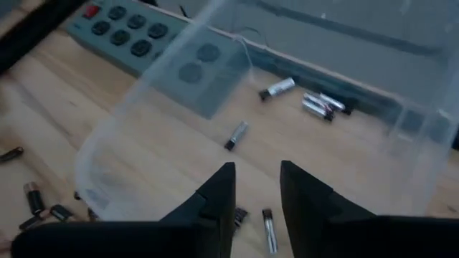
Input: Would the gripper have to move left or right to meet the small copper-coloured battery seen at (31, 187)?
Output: left
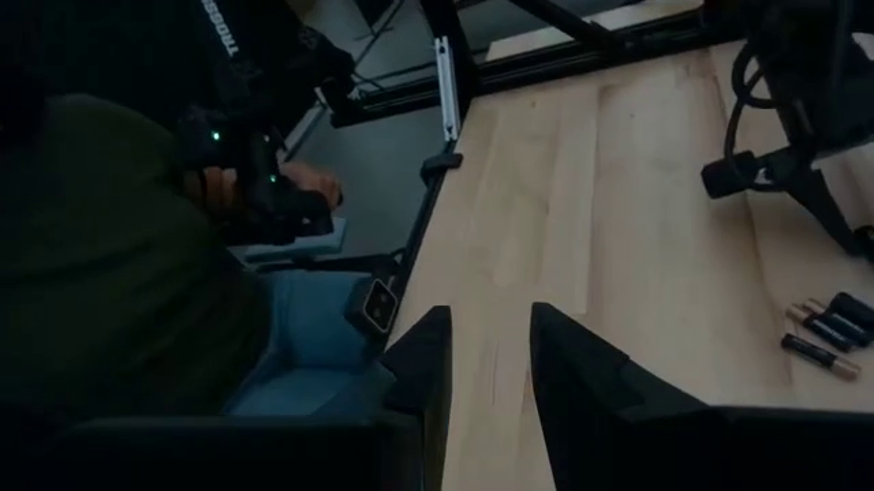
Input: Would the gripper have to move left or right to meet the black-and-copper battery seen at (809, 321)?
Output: right
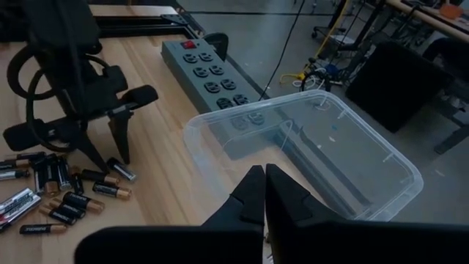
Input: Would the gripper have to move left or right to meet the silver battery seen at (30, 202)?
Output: left
